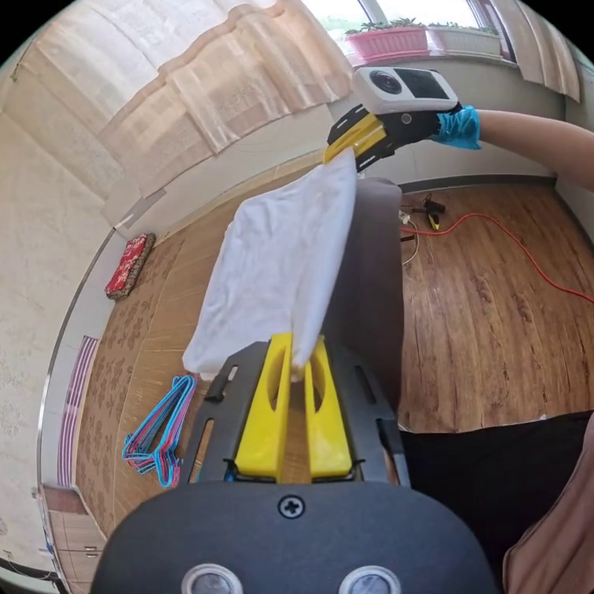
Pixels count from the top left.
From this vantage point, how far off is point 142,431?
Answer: 59.0cm or so.
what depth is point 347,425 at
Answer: Close to 6.6cm.
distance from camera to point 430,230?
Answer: Point 430,230 sits about 127.2cm away.
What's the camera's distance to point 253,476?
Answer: About 5.3cm from the camera.
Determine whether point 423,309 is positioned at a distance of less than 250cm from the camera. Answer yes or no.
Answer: yes
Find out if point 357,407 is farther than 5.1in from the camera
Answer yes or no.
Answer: no
